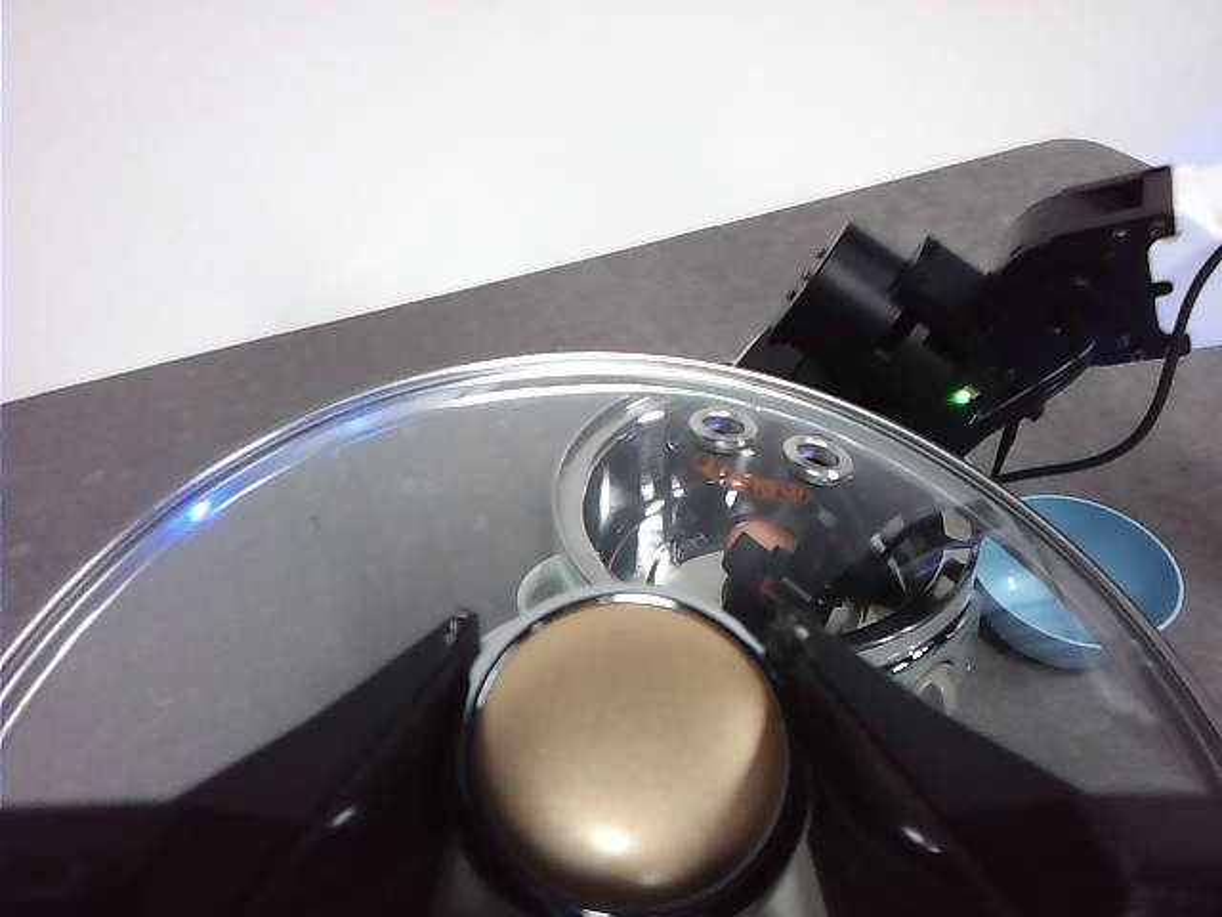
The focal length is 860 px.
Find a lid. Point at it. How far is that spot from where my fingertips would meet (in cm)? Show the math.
Where the fingertips would meet: at (625, 634), depth ≈ 13.3 cm
Lid: at (485, 486), depth ≈ 19.3 cm
Ahead = object depth − fingertip depth = 19.3 − 13.3 = 6.0 cm
Right of the fingertips ≈ -3.1 cm
Down from the fingertips ≈ -2.1 cm
Straight-line distance = √(ahead² + right² + down²) = √(6.0² + (-3.1)² + (-2.1)²) = 7.1 cm
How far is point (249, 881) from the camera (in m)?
0.07
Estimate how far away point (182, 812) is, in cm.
5.7
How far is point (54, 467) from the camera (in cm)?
74.6
